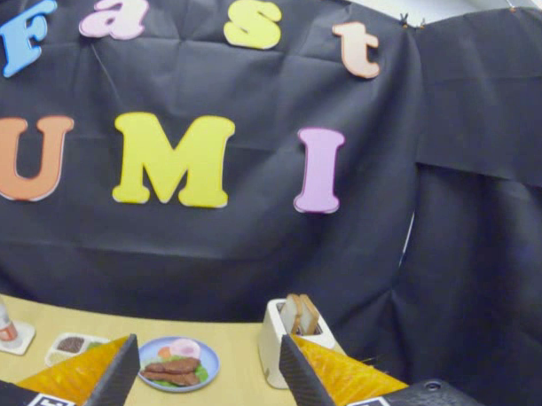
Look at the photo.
measured depth of the spot at pixel (35,266): 67.2cm
small dish (x, y): (72,345)
